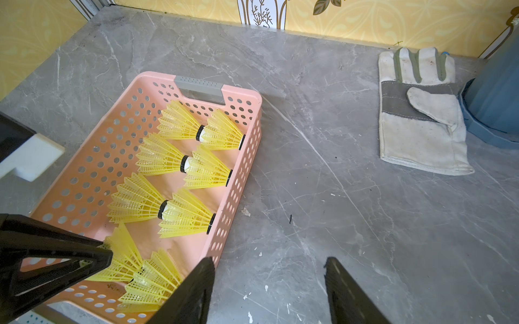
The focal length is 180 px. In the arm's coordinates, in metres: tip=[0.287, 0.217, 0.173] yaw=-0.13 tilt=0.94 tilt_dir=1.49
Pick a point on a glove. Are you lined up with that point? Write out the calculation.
Glove: pixel (415, 126)
Spot straight below the gripper: (275, 265)
Error right in the image ≈ 0.245 m
Error up in the image ≈ 0.200 m
Image right, in the arm's axes = (cos(yaw), sin(yaw)) = (cos(-0.13), sin(-0.13)) = (0.992, -0.130)
Image up, in the arm's axes = (-sin(yaw), cos(yaw)) = (0.130, 0.992)
Move = error right × image right + error up × image up = 0.245 × (0.992, -0.130) + 0.200 × (0.130, 0.992) = (0.269, 0.167) m
New position = tip + move = (0.287, 0.217) + (0.269, 0.167) = (0.556, 0.384) m
Distance to move = √(0.269² + 0.167²) = 0.317 m
Lined up (within 0.02 m)? 0.317 ≥ 0.02, so no
